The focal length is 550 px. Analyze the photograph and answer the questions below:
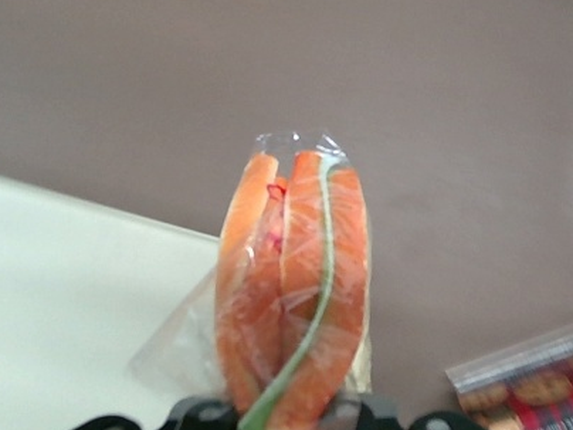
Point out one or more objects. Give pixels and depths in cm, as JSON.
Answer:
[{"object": "cream tray", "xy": [26, 321], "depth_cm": 56.9}, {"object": "sandwich", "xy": [294, 284], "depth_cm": 12.7}]

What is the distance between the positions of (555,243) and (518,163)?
8.7cm

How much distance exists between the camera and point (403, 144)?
1.783ft

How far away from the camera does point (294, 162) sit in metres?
0.156

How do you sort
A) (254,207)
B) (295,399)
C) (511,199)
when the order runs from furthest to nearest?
(511,199) > (254,207) > (295,399)

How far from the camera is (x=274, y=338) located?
126mm

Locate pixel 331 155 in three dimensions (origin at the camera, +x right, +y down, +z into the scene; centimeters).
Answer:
(1.3, -1.7, 15.1)

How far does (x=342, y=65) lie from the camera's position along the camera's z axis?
552 millimetres

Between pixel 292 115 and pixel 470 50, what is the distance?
0.640ft

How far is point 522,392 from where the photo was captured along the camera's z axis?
0.463 meters

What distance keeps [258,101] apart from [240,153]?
0.057 m

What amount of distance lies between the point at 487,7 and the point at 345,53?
0.156 meters

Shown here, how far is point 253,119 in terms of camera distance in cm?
55.8

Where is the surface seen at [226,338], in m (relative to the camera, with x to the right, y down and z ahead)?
(-0.014, 0.028, 0.129)

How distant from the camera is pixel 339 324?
0.123 meters

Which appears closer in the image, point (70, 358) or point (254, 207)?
point (254, 207)

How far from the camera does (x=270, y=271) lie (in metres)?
0.131

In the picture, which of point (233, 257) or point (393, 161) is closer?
point (233, 257)
